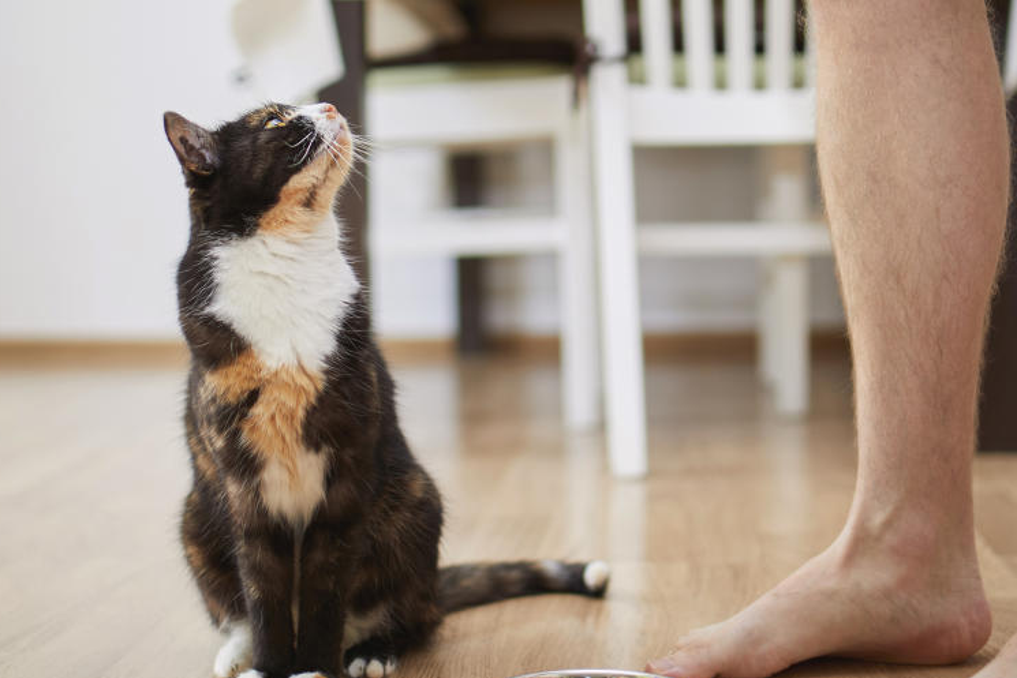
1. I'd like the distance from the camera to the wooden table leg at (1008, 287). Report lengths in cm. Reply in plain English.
From the viewpoint of this photo, the wooden table leg at (1008, 287) is 222.3 cm away.
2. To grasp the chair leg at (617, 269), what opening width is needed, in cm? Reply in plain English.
The chair leg at (617, 269) is approximately 3.5 cm in width.
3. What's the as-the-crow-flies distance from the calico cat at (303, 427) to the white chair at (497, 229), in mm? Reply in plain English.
Between the calico cat at (303, 427) and the white chair at (497, 229), the distance is 1287 mm.
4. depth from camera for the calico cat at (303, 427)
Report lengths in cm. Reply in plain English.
The calico cat at (303, 427) sits 143.0 cm from the camera.
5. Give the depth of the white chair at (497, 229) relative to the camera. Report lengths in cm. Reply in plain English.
From the lens, the white chair at (497, 229) is about 269.2 cm away.
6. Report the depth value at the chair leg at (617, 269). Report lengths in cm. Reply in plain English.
The chair leg at (617, 269) has a depth from the camera of 224.4 cm.
